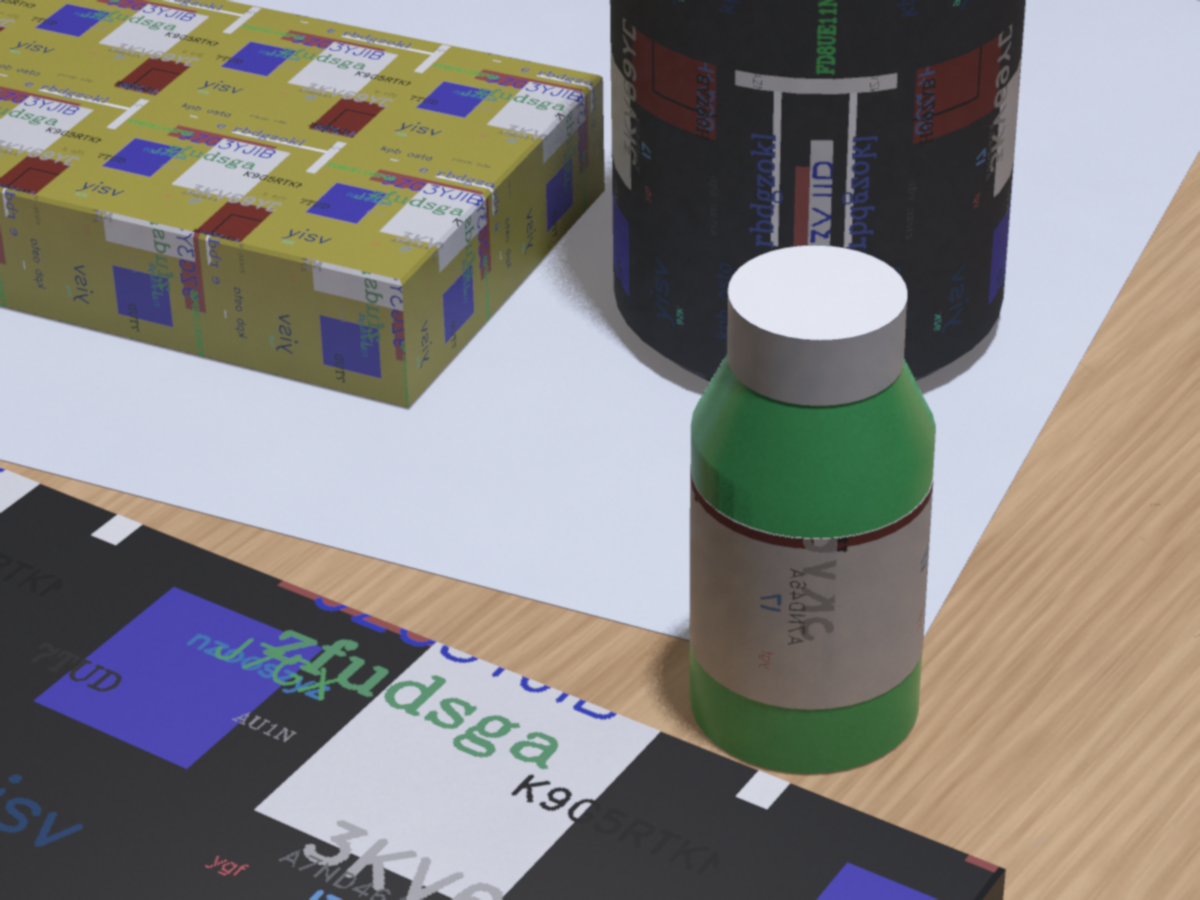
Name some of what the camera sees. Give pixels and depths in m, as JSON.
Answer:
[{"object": "bottle", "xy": [810, 518], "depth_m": 0.501}]

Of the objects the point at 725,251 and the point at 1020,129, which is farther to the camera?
the point at 1020,129

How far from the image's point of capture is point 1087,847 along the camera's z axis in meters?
0.516

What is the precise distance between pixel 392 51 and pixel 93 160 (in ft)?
0.265

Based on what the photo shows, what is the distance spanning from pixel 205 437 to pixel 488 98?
111mm

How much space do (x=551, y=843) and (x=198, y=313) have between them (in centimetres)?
23.2

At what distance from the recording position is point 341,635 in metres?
0.483

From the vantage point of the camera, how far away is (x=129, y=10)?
717 millimetres

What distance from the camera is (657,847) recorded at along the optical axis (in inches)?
17.35

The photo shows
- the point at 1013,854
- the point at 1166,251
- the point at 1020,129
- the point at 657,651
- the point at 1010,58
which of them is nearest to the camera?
the point at 1013,854

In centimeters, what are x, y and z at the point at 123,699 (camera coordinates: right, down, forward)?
(-7.5, 3.9, 47.1)

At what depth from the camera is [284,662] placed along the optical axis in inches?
18.81

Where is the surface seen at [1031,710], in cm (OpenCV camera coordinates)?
(7.9, 4.8, 54.7)

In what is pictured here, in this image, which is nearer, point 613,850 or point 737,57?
point 613,850

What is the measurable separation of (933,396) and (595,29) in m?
0.188

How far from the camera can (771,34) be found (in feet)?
1.894

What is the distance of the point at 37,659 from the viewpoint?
479 millimetres

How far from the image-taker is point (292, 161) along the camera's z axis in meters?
0.655
